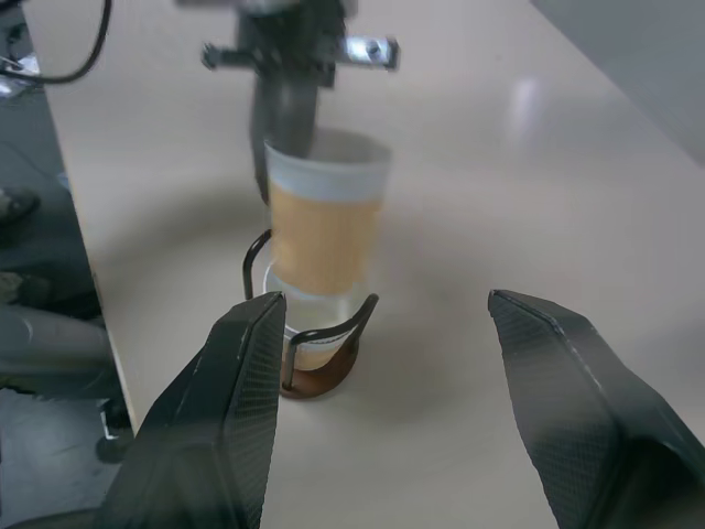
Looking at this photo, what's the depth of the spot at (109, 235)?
40.4 cm
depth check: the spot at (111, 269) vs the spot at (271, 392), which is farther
The spot at (111, 269)
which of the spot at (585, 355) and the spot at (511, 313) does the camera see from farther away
The spot at (511, 313)
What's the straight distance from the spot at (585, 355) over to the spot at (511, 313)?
2.3 cm
